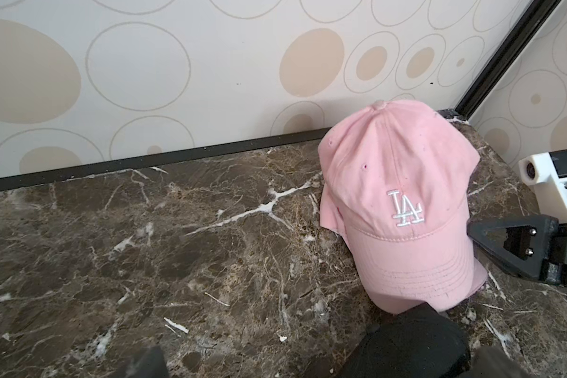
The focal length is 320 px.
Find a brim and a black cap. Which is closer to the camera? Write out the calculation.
Brim: pixel (429, 269), depth ~ 32.9 cm
Black cap: pixel (410, 356), depth ~ 27.3 cm
Depths: 27.3 < 32.9
Answer: black cap
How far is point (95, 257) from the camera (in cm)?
31.9
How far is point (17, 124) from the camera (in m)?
0.34
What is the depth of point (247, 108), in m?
0.47
